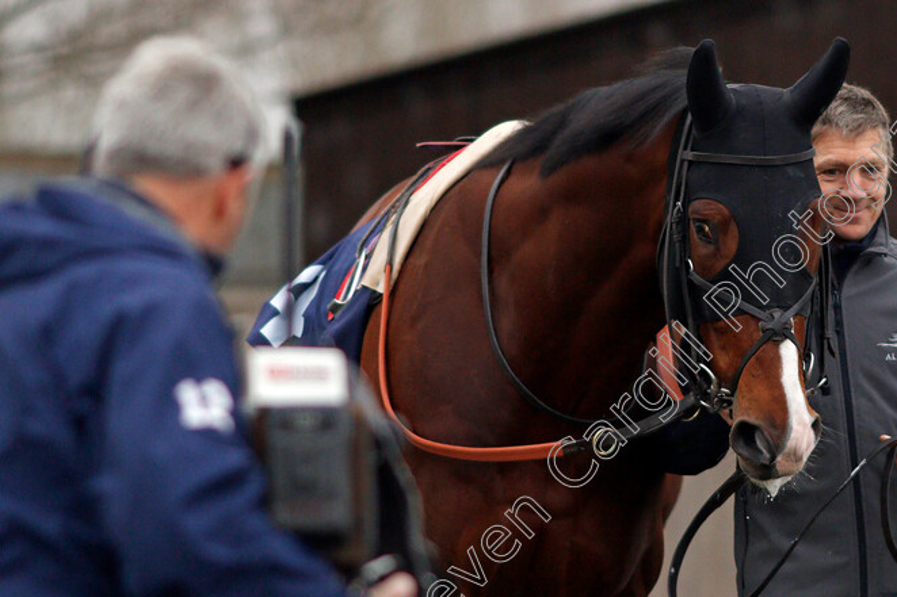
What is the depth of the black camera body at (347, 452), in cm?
710.3
